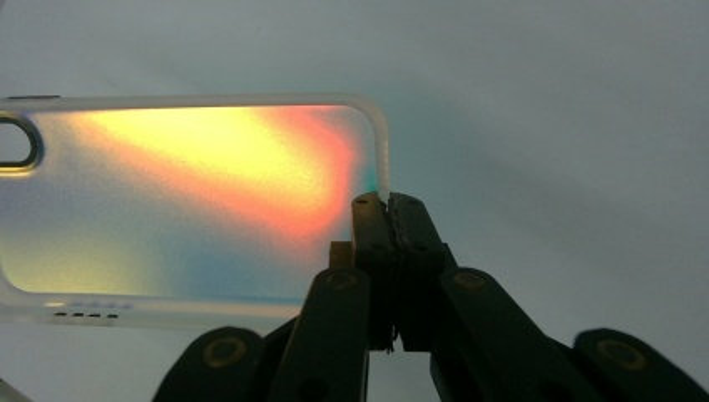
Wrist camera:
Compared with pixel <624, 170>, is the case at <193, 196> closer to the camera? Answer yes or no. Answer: Yes
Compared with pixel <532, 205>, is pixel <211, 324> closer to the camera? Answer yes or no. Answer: Yes
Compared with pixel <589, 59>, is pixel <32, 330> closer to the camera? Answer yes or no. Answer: No
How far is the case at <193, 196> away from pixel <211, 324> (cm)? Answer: 4
